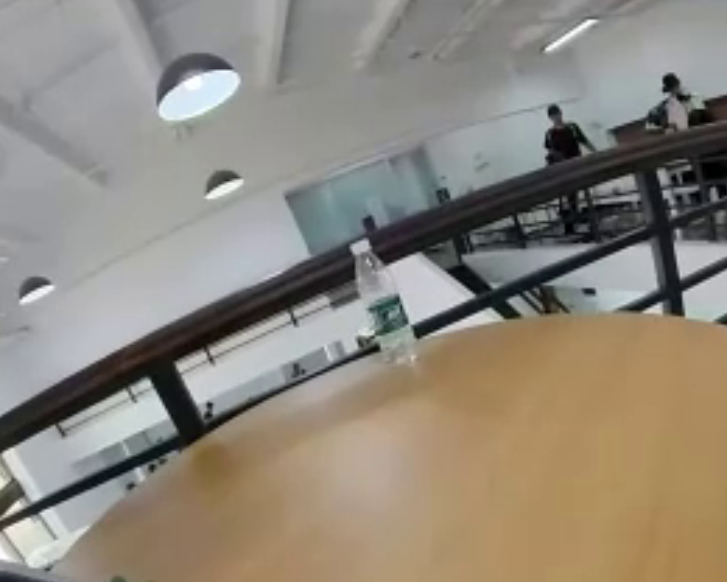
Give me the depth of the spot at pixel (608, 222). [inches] 184.6 inches
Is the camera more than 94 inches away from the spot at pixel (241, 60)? Yes
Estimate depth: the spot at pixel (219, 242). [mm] 5824 millimetres
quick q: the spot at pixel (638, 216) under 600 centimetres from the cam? Yes
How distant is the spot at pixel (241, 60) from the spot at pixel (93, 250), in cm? 314.3 centimetres
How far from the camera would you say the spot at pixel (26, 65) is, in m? 3.005 metres
